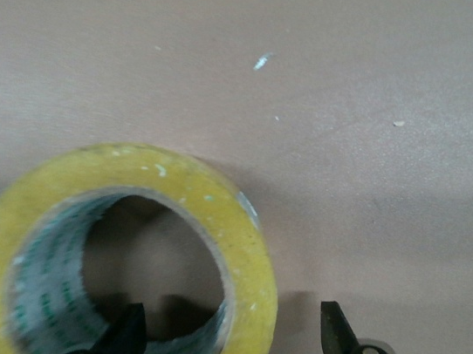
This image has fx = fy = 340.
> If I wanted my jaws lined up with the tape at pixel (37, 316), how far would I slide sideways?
left by 73mm
